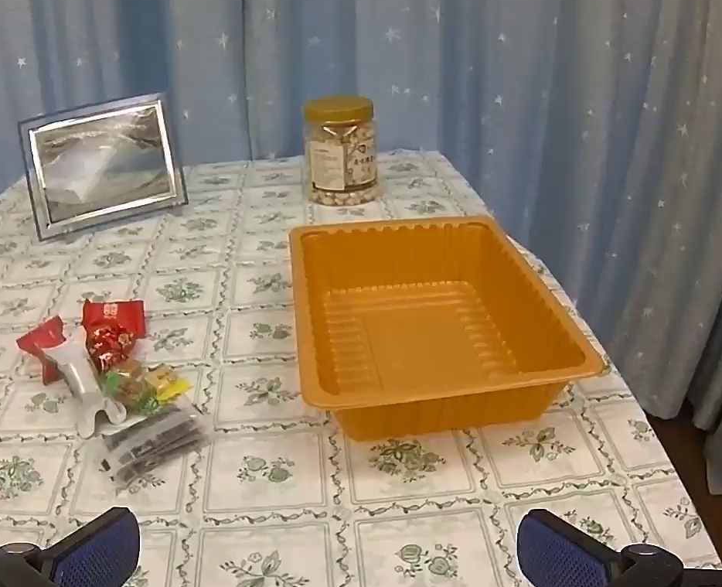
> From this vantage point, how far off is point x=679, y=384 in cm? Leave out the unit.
142.2
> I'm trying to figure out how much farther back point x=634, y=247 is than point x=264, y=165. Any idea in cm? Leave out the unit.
33.9
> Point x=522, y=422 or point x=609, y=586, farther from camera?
point x=522, y=422
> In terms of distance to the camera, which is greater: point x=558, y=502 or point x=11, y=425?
point x=11, y=425
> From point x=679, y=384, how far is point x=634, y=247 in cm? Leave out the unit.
43.1
